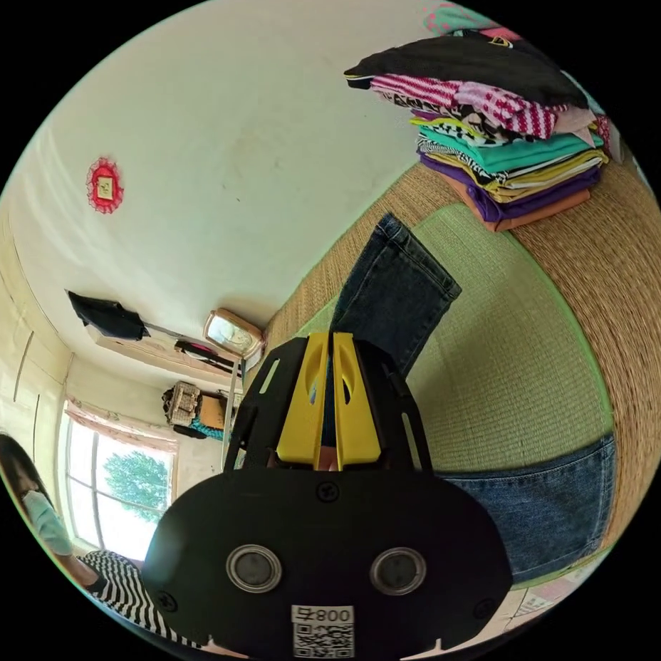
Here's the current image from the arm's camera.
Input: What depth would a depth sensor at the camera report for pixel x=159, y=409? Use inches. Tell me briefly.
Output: Looks like 92.0 inches.
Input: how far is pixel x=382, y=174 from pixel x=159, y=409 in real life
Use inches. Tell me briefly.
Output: Approximately 151.1 inches.
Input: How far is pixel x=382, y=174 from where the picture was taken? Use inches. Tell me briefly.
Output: 22.1 inches, roughly.
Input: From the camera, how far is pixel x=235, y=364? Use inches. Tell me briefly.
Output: 52.0 inches or so.
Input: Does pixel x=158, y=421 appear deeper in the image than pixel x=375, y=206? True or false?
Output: true
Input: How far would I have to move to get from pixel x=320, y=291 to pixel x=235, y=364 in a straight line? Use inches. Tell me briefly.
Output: Roughly 36.9 inches.
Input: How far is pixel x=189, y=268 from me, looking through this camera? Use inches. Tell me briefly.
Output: Roughly 32.1 inches.
